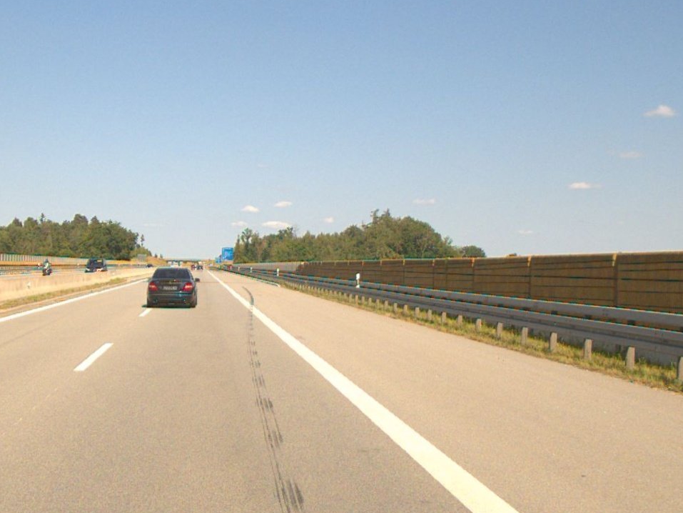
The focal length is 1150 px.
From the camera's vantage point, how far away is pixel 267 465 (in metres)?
8.81

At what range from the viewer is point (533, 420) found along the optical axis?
1197 centimetres

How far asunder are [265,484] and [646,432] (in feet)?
15.6

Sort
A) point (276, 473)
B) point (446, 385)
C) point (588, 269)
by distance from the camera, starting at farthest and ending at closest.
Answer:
point (588, 269) > point (446, 385) > point (276, 473)

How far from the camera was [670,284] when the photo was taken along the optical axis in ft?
68.5

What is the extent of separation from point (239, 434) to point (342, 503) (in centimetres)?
312

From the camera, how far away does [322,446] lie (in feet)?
32.5

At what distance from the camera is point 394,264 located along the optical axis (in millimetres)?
49687

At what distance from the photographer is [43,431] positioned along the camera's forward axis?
10.4m

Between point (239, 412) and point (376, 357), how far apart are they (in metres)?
7.96

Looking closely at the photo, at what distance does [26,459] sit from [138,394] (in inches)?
187

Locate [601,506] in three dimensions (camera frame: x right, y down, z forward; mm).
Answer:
(1686, 1547, 7674)

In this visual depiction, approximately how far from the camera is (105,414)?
11.6m

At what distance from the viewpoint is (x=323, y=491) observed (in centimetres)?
782

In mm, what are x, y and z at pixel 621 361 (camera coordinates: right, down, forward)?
(4764, 1720, 20249)

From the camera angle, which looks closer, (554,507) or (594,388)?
(554,507)

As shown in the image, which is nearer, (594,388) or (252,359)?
(594,388)

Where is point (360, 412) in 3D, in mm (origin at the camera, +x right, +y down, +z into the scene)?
(199, 1577, 12305)

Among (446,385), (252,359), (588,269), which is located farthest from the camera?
(588,269)

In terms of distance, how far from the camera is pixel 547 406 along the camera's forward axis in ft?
43.3

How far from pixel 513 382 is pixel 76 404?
6288 millimetres

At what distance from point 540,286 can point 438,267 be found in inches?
472

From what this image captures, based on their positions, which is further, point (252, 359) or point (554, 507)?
point (252, 359)
